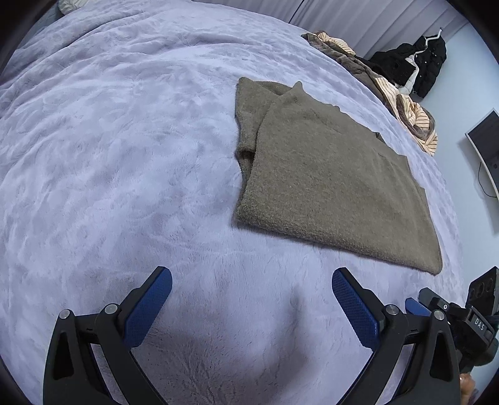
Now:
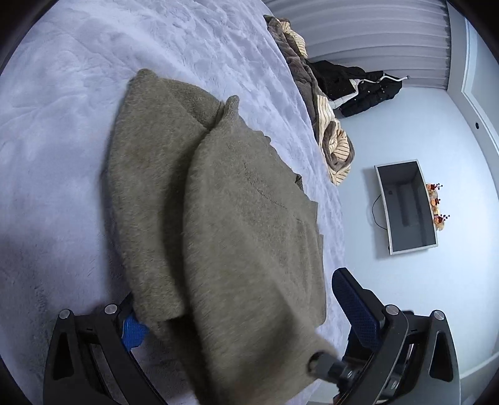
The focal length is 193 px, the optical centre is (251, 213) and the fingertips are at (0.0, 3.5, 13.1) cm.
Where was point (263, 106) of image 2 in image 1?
[325, 90]
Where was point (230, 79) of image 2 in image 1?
[294, 79]
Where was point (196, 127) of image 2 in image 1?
[278, 97]
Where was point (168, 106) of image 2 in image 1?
[260, 89]
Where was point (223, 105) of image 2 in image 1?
[293, 88]
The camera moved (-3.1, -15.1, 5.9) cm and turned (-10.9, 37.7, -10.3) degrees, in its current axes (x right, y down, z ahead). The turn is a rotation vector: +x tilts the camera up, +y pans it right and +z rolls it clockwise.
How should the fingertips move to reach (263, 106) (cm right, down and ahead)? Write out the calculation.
Match in image 1: (325, 90)
Lens distortion: too large to triangulate
Estimated depth ≈ 27.2 cm
Right of the camera ≈ 1.9 cm
Down from the camera ≈ -16.9 cm
From the fingertips = (right, down, depth) − fingertips = (1.9, -16.9, 27.2) − (0.0, 3.5, 13.1) = (1.9, -20.4, 14.1) cm
If I closed now, would that point be between the fingertips? no
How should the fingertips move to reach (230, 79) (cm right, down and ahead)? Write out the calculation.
Match in image 1: (294, 79)
Lens distortion: too large to triangulate
Estimated depth ≈ 20.3 cm
Right of the camera ≈ -2.7 cm
Down from the camera ≈ -17.1 cm
From the fingertips = (right, down, depth) − fingertips = (-2.7, -17.1, 20.3) − (0.0, 3.5, 13.1) = (-2.7, -20.6, 7.2) cm
If I closed now, would that point be between the fingertips? no
